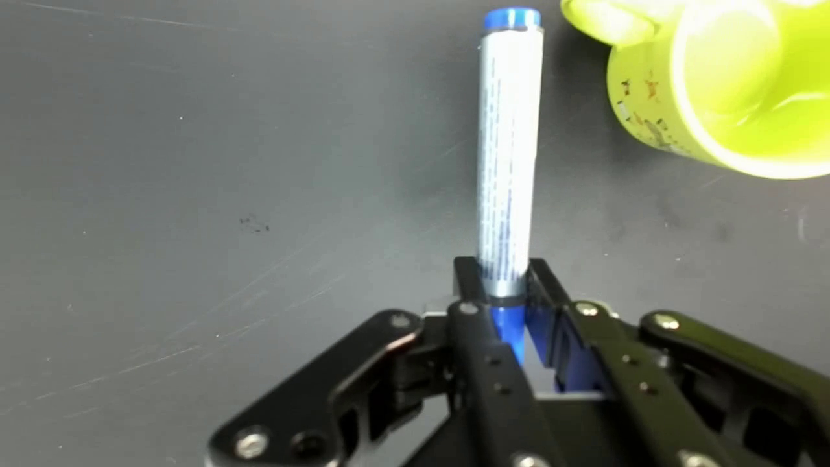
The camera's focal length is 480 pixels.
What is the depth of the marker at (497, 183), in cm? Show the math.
True size ~ 1.7 cm
Edges: (478, 182), (532, 185)
Size in pixels = sqrt((532 - 478)**2 + (185 - 182)**2) = 54 px
Depth = focal length * true size / size in pixels = 480 * 1.7 / 54 = 15.1 cm
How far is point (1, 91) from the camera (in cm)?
30.0
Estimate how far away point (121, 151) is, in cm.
30.2
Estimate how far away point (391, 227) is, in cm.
29.4
